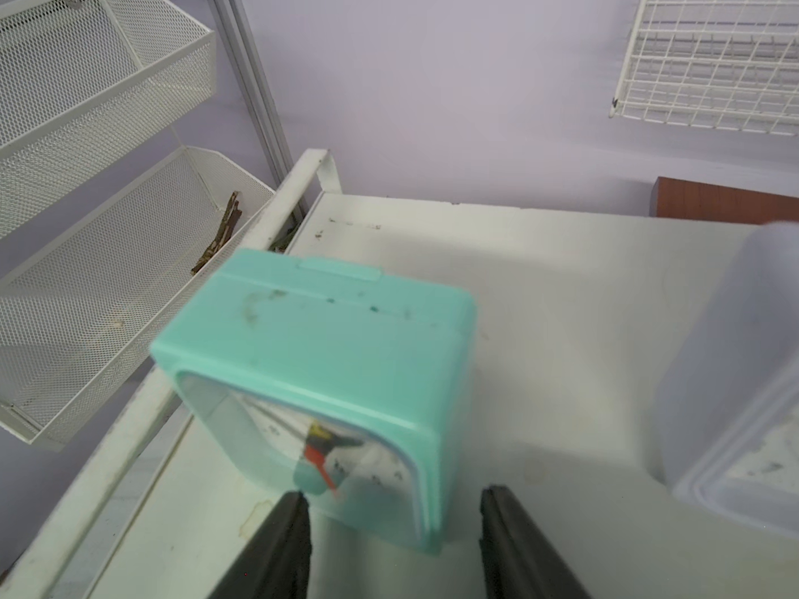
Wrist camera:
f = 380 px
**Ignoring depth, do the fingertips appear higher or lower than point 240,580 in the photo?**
higher

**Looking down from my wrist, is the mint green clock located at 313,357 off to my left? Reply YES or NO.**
YES

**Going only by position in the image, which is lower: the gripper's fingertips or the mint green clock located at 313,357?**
the gripper's fingertips

